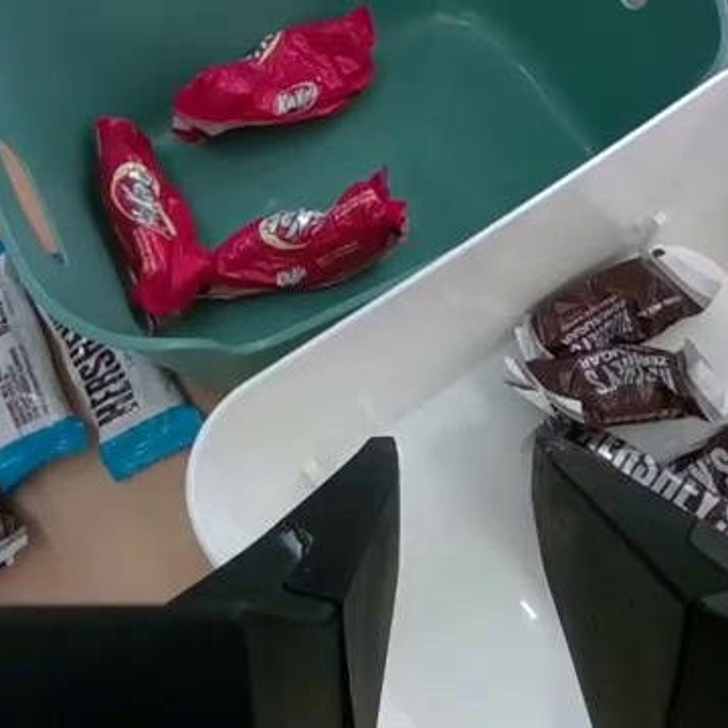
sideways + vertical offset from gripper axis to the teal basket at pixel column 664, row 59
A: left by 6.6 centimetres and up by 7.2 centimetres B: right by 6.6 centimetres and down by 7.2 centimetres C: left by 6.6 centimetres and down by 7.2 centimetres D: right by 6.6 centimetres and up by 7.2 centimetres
D
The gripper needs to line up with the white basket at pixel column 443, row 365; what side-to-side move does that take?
left by 0.3 centimetres
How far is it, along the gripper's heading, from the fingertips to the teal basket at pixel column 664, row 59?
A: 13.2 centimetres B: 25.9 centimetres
A
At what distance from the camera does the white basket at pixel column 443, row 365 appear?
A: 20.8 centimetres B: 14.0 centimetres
A
